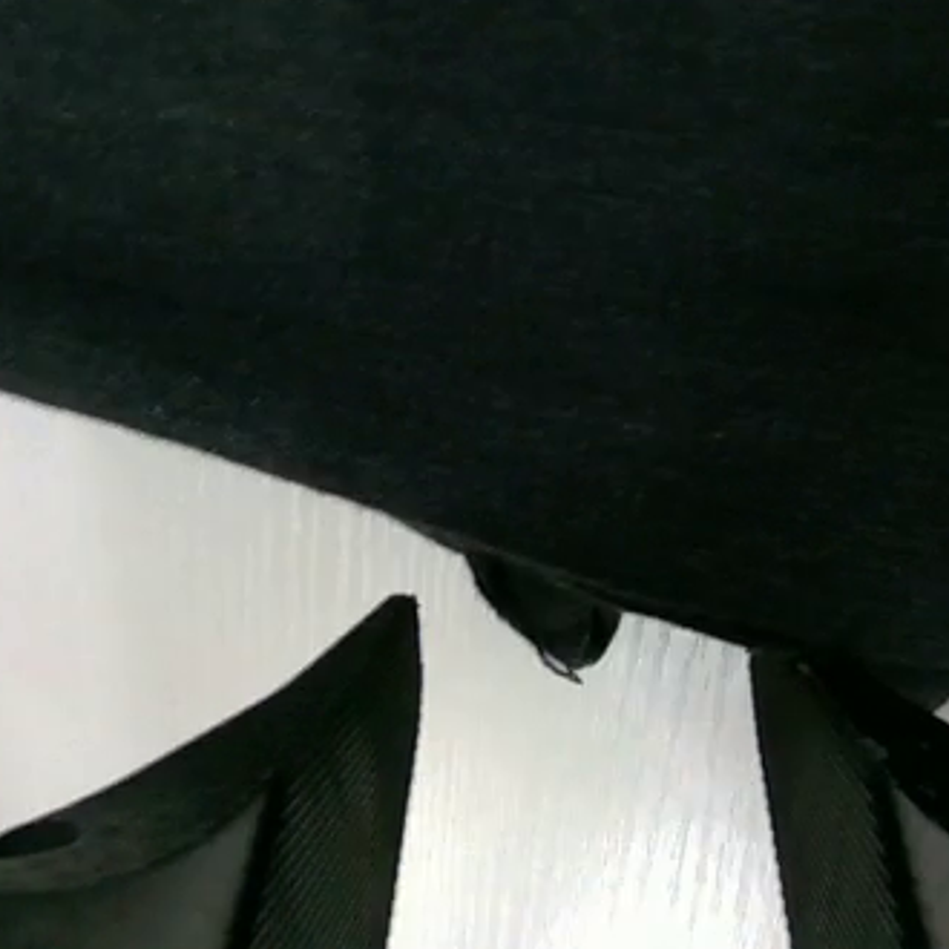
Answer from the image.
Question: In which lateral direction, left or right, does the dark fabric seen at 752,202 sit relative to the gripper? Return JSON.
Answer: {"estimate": "right"}

